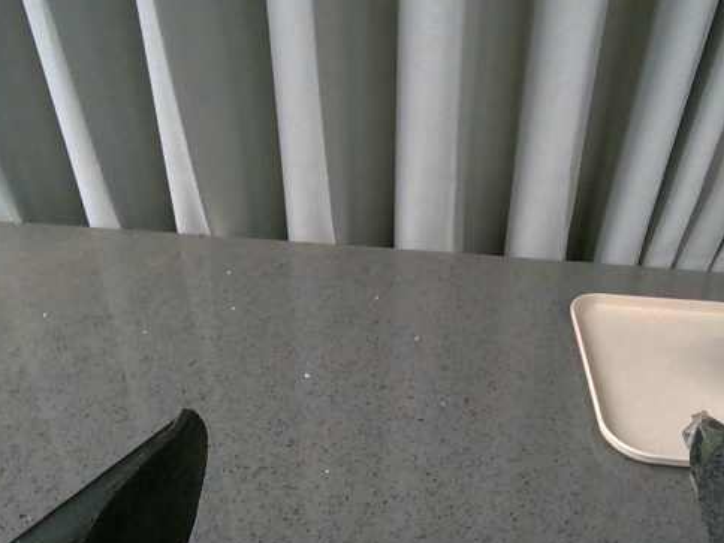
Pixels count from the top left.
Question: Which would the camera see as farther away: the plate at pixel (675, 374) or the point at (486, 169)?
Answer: The point at (486, 169) is the more distant one.

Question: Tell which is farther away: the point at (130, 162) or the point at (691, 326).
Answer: The point at (130, 162) is the more distant one.

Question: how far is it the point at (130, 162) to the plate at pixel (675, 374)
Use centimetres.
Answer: Just about 62.6 cm.

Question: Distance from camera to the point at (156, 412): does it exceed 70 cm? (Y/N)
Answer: N

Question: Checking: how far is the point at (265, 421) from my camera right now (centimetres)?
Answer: Maybe 44.3 cm.

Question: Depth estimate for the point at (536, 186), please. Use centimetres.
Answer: Roughly 63.3 cm from the viewpoint.

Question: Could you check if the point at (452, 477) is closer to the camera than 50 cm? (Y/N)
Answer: Y

